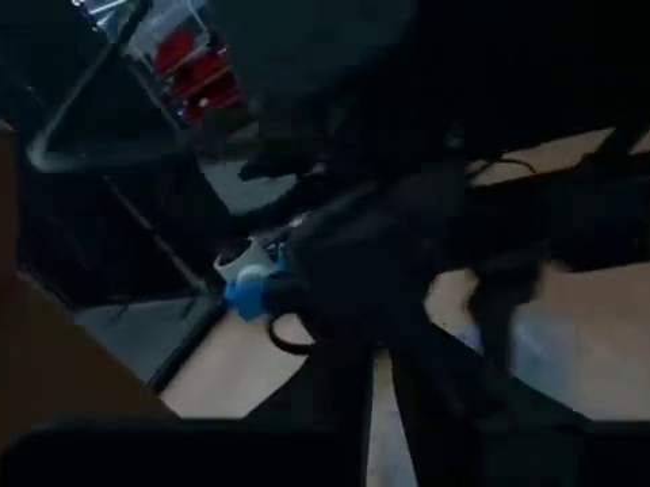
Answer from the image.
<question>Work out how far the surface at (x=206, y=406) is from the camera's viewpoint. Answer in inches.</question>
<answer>21.1 inches, roughly.</answer>
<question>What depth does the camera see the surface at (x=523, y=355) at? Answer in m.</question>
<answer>Roughly 0.361 metres.</answer>
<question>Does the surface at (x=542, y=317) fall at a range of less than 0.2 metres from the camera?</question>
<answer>nope</answer>
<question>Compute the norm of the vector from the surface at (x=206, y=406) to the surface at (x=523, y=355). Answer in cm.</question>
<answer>It's about 37.1 centimetres.</answer>
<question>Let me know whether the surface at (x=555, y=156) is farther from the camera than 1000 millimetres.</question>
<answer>nope</answer>
